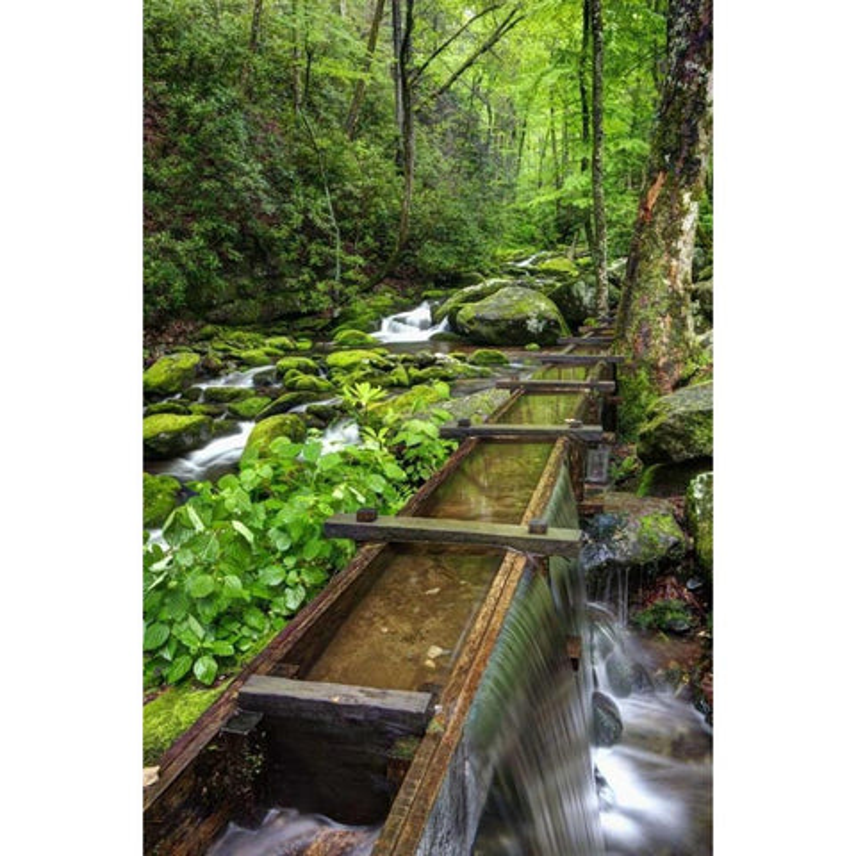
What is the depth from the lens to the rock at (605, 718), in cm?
445.9
